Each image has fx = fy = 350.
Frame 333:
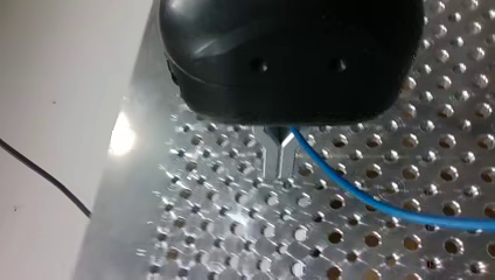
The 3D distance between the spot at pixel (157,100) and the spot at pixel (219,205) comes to 102mm.
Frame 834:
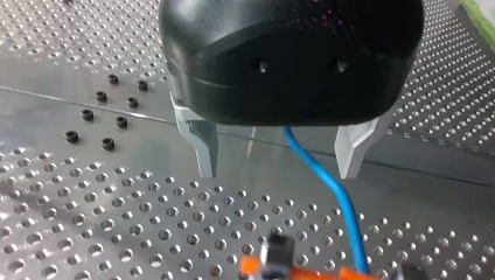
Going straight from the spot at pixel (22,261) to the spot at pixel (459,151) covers 408mm.
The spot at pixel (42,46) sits 387mm from the camera.
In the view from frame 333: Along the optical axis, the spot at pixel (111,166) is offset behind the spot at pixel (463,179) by 71mm.
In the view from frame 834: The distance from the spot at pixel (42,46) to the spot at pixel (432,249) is 433mm.
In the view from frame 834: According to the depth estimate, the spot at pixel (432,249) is 287mm from the camera.
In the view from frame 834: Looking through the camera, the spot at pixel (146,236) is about 247mm away.
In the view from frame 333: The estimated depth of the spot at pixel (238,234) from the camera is 220mm.
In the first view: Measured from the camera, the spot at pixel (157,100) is 278mm away.
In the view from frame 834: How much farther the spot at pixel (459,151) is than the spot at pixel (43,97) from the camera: 56mm.
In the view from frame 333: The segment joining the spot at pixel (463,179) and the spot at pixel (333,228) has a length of 75mm.
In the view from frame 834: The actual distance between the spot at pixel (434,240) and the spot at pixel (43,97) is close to 367mm.
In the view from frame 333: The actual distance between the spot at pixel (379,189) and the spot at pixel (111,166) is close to 190mm.
